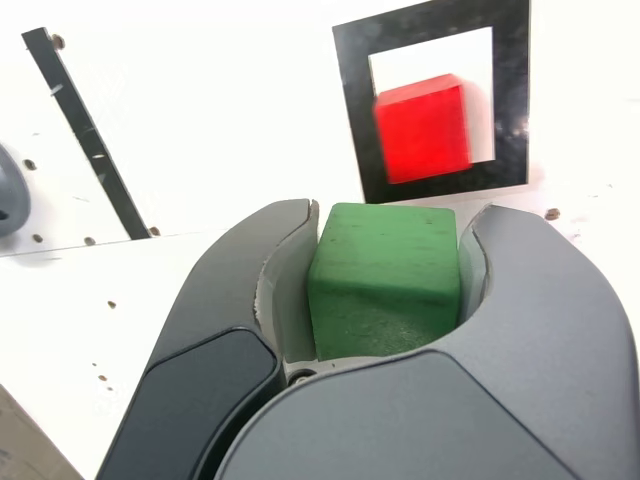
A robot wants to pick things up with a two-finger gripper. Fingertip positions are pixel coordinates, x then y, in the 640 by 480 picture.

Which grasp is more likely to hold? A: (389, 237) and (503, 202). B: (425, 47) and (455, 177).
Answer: B

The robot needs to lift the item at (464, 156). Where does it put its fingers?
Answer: [[364, 136], [481, 107]]

